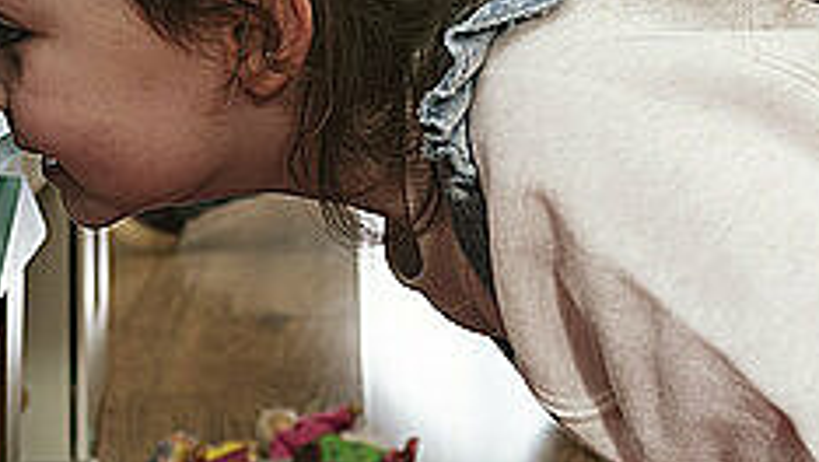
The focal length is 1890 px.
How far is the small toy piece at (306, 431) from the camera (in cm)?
166.6
